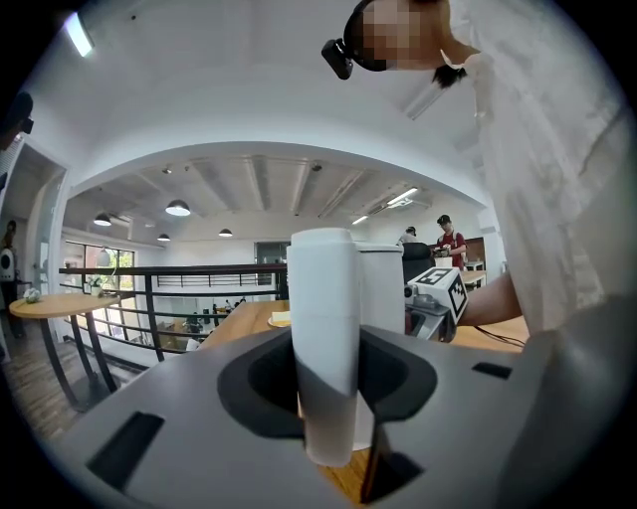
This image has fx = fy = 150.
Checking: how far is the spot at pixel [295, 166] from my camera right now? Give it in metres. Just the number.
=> 3.837
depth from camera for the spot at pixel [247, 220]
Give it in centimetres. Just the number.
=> 603.9
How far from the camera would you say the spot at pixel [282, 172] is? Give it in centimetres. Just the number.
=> 406.9
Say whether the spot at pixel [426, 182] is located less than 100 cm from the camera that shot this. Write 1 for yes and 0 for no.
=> 0
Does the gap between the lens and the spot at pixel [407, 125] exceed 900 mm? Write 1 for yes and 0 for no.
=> 1
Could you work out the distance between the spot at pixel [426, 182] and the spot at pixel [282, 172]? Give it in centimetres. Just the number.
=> 374.6
